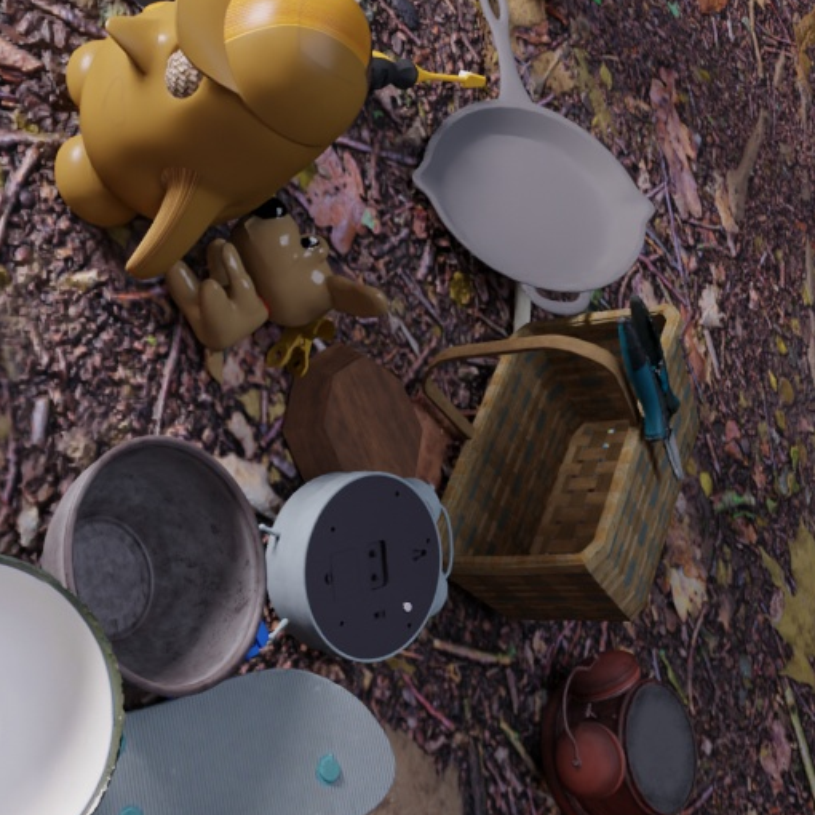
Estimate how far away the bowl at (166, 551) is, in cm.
83.6
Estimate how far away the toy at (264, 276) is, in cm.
95.7
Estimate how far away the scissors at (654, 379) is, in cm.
102.5
